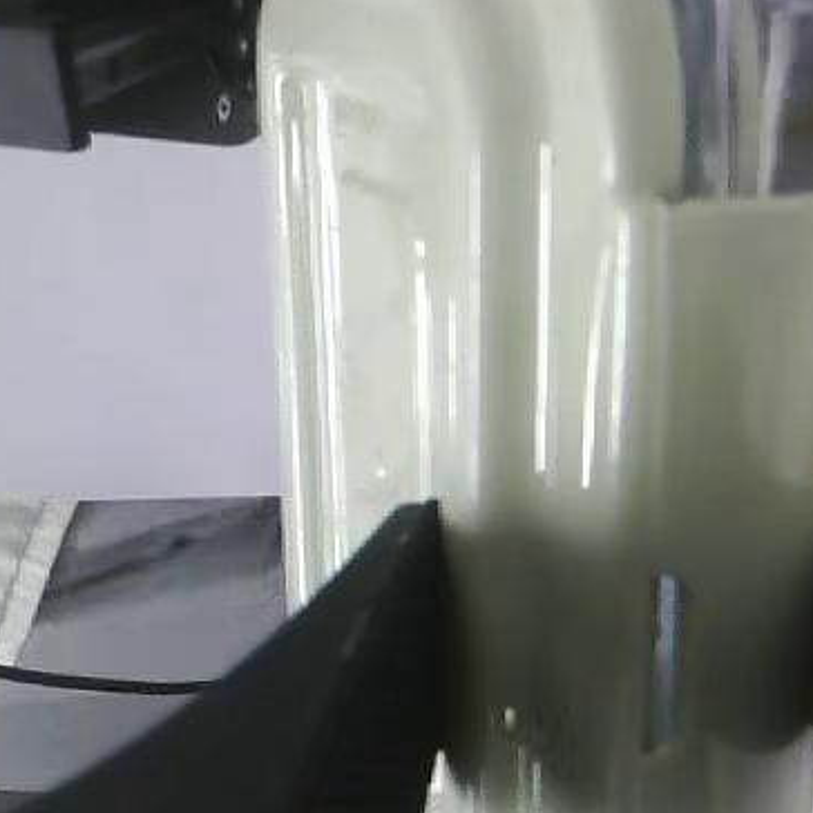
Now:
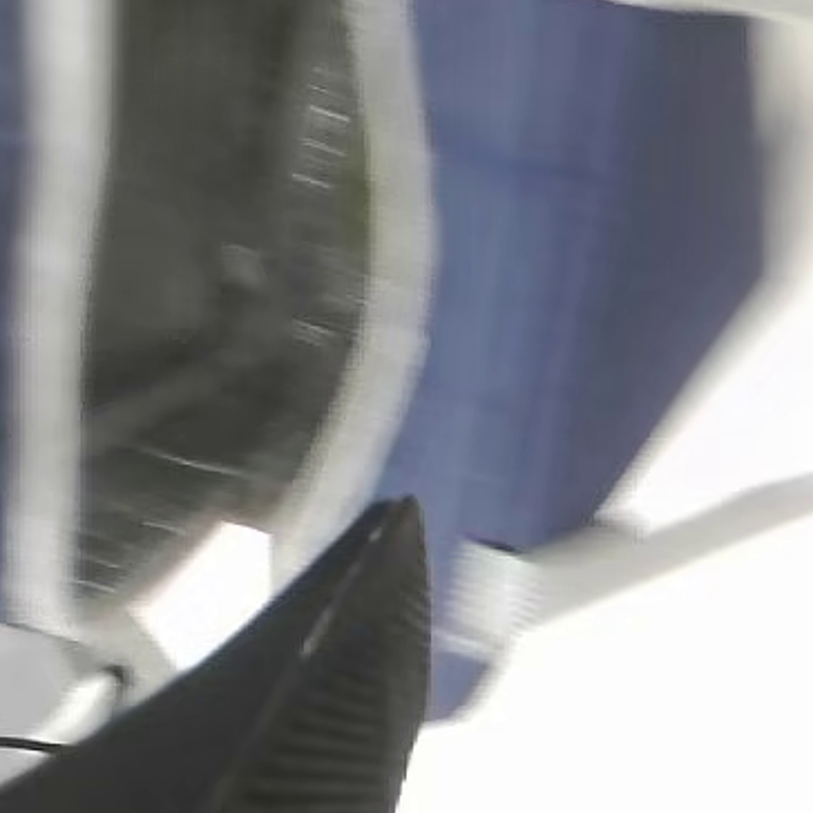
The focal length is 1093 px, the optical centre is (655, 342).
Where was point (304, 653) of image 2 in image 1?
on the gripper
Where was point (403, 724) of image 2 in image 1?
on the gripper
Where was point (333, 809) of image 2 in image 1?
on the gripper
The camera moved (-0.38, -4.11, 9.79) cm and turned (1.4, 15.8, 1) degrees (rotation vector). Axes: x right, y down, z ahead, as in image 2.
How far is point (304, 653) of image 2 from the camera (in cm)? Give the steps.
Same point in image 1: it moves with the camera, so can't triangulate
Depth by eye ~ 8.6 cm
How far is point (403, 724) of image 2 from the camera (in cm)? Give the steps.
Same point in image 1: it moves with the camera, so can't triangulate
Depth by eye ~ 10.9 cm
